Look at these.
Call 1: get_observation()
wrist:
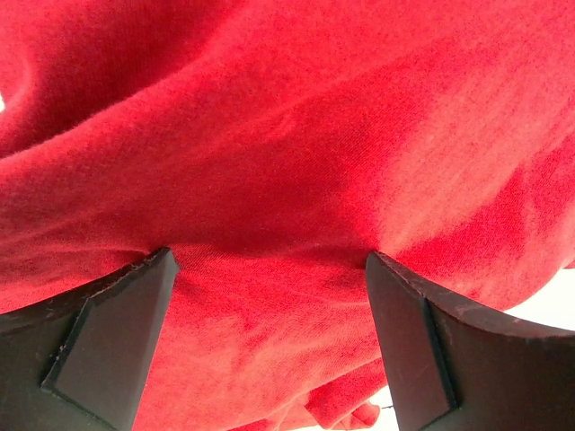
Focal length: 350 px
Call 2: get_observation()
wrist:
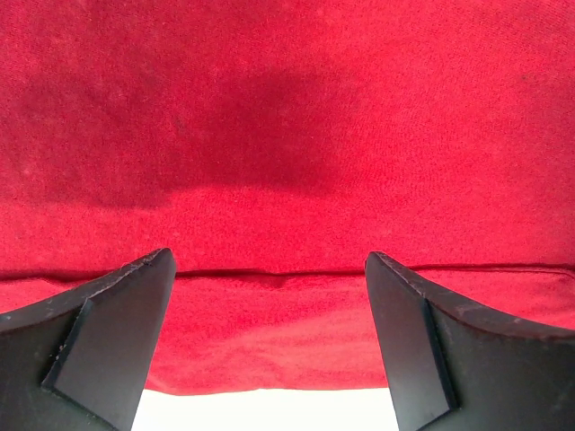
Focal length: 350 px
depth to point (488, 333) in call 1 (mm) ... 62
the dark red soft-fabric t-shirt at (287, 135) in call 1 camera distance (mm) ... 117
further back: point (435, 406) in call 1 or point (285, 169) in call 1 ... point (285, 169) in call 1
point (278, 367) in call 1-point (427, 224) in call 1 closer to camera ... point (427, 224) in call 1
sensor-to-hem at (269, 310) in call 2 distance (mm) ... 218
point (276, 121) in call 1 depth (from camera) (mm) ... 111
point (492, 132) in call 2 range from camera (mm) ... 162
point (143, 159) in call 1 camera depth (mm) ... 101
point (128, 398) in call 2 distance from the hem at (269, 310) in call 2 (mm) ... 117
